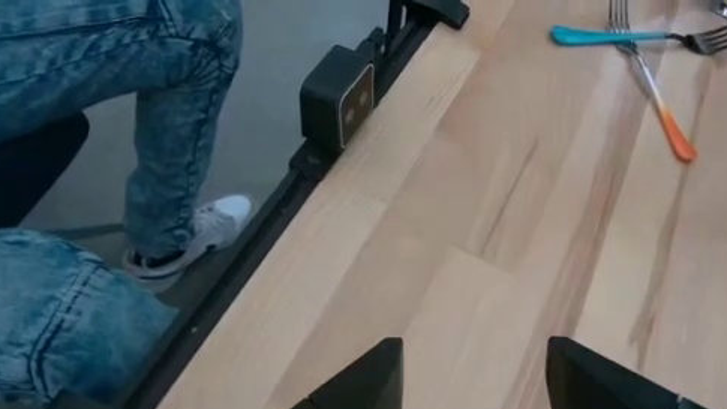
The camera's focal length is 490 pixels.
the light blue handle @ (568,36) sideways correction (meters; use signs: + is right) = 0.11
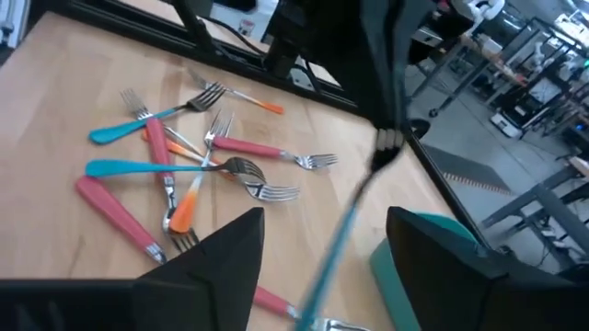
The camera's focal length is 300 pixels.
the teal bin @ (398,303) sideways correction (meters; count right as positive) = 0.10
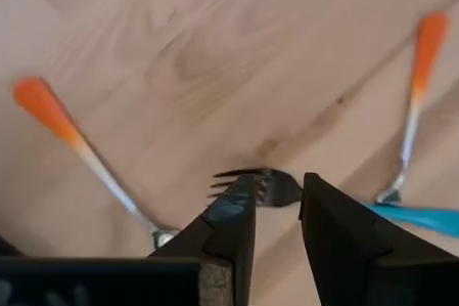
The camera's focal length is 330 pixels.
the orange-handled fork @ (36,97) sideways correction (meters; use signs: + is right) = -0.13
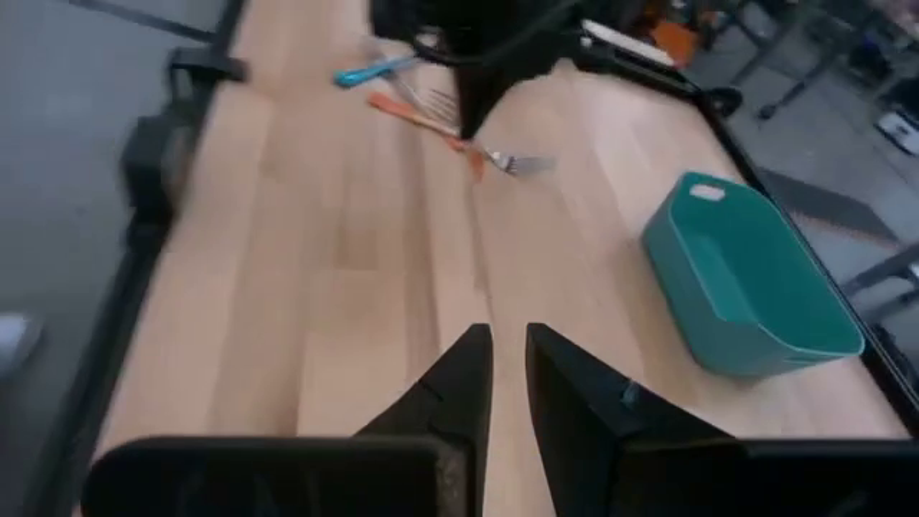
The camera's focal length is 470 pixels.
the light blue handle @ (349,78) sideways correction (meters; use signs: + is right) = -0.13
